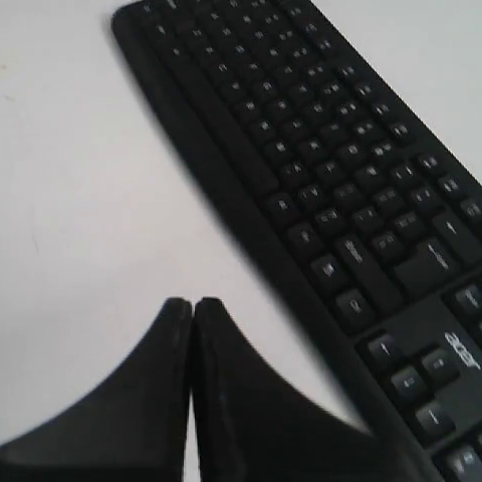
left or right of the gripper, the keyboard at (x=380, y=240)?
right
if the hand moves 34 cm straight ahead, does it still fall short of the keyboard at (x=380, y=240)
no
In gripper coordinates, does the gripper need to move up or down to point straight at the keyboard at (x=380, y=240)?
down
